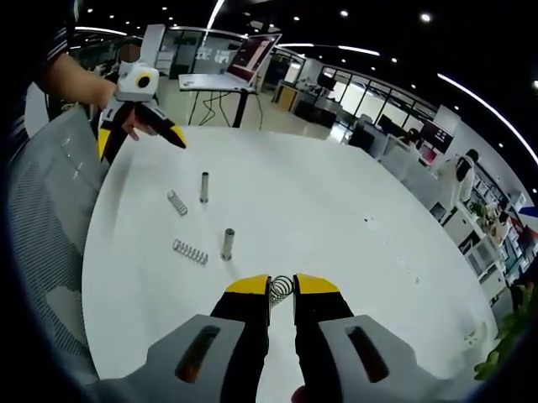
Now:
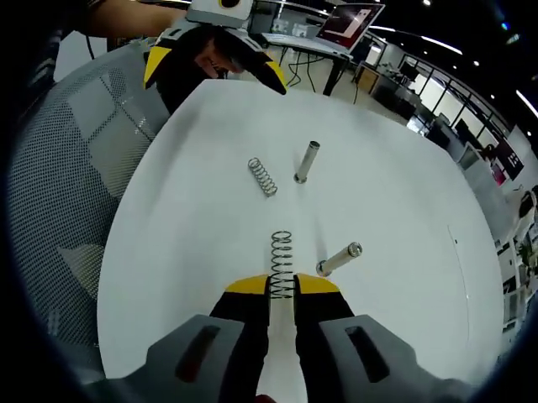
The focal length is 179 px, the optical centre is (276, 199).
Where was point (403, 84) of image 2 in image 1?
[322, 95]
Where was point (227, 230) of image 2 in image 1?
[159, 242]
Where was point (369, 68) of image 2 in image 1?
[288, 86]
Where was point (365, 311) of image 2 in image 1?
hidden
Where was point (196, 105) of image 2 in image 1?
[127, 155]
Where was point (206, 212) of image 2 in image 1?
[144, 233]
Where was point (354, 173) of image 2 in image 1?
[248, 188]
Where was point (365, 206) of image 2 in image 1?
[257, 210]
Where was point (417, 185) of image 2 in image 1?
[314, 184]
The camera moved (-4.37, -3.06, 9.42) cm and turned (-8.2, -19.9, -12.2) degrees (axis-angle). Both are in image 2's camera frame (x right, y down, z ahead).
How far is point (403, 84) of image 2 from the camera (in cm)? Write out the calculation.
Same point in image 1: (322, 95)
Lens distortion: too large to triangulate
Depth ≈ 310.1 cm
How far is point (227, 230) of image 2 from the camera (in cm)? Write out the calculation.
Same point in image 1: (159, 242)
Lens distortion: too large to triangulate
Depth ≈ 16.7 cm
